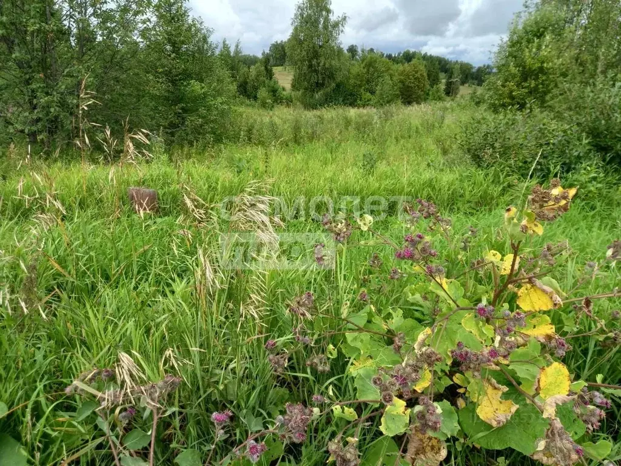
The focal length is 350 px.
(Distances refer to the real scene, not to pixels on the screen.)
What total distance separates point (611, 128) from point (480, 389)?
5488 millimetres

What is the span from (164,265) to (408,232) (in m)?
2.00

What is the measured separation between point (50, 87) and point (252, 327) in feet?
28.5

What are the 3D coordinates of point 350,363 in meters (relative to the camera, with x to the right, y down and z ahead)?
(0.17, 0.58, 1.56)

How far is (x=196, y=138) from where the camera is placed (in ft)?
33.6

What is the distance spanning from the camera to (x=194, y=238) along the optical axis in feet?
8.14

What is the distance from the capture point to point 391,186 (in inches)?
178

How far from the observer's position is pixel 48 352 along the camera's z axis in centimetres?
163

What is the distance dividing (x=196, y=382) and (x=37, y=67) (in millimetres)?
9069

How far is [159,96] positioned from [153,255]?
874 cm

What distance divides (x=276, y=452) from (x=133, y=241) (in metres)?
1.60

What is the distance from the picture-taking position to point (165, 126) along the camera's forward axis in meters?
10.2

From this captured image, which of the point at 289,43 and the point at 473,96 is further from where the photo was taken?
the point at 289,43

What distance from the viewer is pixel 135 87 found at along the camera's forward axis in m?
9.19

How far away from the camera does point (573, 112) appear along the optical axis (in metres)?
5.88

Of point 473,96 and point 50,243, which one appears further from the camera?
point 473,96

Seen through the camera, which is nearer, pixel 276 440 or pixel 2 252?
pixel 276 440

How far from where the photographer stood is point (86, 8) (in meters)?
7.60

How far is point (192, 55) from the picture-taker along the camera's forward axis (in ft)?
32.8

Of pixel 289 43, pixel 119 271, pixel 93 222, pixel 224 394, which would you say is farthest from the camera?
pixel 289 43

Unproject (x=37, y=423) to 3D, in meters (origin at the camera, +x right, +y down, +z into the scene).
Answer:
(-1.03, 0.72, 1.34)

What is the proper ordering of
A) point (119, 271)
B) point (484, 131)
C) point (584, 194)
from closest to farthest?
point (119, 271)
point (584, 194)
point (484, 131)

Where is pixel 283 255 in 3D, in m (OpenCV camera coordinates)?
(-0.20, 0.17, 2.58)
